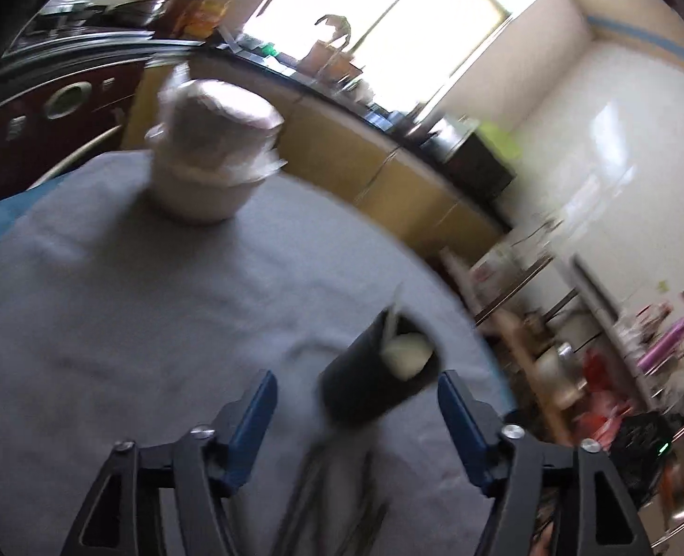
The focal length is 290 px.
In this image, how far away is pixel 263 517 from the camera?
15.1cm

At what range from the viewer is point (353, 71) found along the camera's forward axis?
1.25 meters

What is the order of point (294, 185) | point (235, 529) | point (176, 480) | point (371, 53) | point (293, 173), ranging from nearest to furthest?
point (176, 480)
point (235, 529)
point (294, 185)
point (293, 173)
point (371, 53)

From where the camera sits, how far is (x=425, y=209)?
1264 millimetres

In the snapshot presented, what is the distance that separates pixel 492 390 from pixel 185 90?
0.66 m

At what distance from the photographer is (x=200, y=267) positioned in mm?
290

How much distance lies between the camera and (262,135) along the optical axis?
0.29m

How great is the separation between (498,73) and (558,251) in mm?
1171

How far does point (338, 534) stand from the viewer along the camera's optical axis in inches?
6.49

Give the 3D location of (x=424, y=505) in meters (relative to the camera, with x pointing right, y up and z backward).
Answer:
(0.083, -0.235, -0.221)

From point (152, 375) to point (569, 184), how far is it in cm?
177.1

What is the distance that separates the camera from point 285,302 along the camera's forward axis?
1.083 ft

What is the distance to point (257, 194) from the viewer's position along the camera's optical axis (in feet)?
1.54

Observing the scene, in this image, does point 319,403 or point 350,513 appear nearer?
point 350,513

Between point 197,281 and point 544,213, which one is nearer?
point 197,281

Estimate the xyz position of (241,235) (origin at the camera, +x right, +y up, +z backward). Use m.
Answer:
(-0.135, 0.058, -0.369)

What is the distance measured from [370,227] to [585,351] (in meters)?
1.06

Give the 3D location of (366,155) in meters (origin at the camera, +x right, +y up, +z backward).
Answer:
(0.090, 0.478, -1.052)

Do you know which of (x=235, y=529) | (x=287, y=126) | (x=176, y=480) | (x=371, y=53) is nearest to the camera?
(x=176, y=480)

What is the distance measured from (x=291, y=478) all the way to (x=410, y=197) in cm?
119.6

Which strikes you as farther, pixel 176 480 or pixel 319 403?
pixel 319 403

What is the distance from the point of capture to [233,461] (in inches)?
2.47

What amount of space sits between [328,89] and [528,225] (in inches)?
48.56
